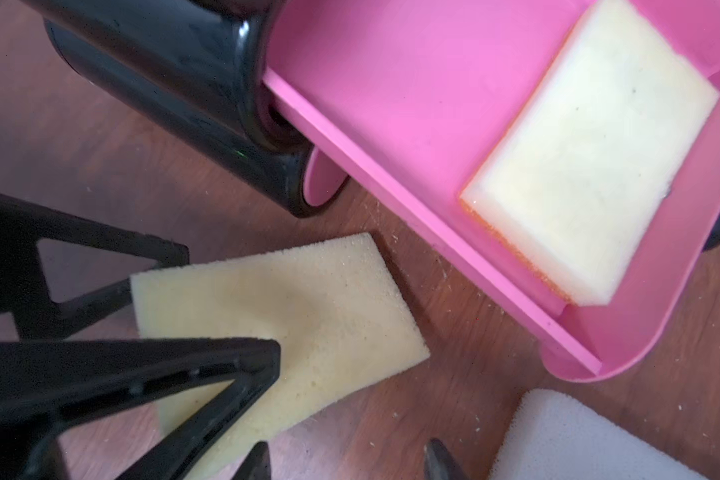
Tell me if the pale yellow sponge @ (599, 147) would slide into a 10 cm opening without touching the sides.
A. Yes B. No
A
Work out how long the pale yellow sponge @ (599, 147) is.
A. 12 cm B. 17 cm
A
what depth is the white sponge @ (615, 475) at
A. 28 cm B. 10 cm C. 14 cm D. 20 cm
C
